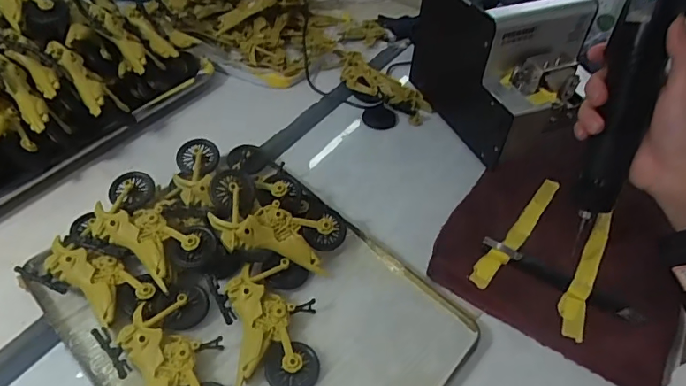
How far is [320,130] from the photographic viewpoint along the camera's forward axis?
0.567 meters

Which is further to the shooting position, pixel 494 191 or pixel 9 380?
pixel 494 191

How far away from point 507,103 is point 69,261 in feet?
1.348

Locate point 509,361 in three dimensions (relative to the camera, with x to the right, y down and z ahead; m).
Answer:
(0.129, 0.131, 0.386)

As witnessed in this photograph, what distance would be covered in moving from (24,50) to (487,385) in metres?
0.502

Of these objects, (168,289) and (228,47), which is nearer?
(168,289)

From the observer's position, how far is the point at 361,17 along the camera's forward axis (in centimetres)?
80.6

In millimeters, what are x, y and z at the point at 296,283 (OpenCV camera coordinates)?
(-39, 76, 415)

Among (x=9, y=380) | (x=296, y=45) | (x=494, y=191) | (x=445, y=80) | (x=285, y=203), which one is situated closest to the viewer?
(x=9, y=380)

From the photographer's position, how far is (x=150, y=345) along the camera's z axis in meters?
0.351

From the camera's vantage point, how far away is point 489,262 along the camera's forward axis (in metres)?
0.434

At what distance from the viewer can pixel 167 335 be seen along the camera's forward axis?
0.362 meters

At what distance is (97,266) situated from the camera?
0.399 m

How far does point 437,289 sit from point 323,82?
1.034 ft

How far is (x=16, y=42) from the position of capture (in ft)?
1.535

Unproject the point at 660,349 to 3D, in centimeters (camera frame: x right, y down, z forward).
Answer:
(23.9, 11.7, 37.4)

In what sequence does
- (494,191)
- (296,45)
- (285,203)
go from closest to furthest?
(285,203) < (494,191) < (296,45)

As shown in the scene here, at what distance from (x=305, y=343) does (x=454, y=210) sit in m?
0.196

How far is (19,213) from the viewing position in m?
0.453

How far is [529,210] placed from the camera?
0.486 metres

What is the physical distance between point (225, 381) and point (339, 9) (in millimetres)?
607

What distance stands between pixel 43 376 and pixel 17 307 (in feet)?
0.226
